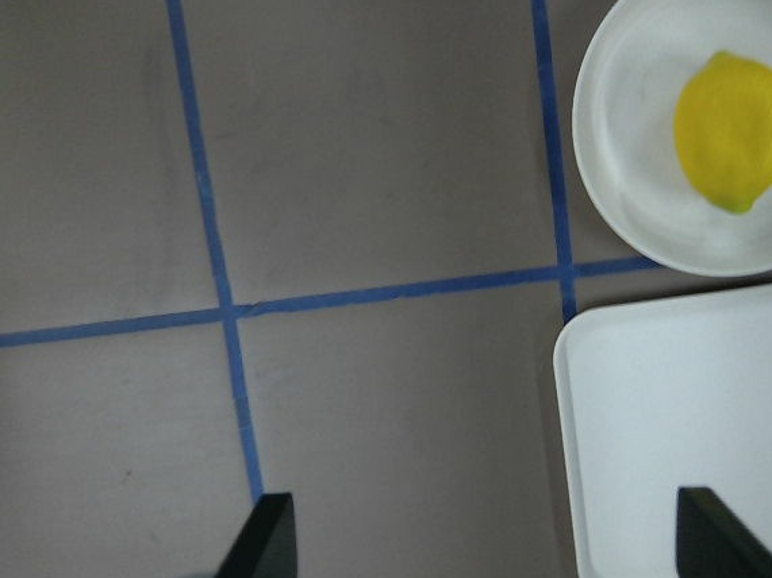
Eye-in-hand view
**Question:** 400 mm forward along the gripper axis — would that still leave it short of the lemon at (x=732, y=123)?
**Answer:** No.

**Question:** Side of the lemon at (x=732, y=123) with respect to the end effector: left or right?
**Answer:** Right.

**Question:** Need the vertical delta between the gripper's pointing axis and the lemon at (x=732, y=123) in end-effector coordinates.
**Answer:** 123 mm up.

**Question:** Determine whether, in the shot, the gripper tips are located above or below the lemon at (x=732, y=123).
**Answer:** Below.

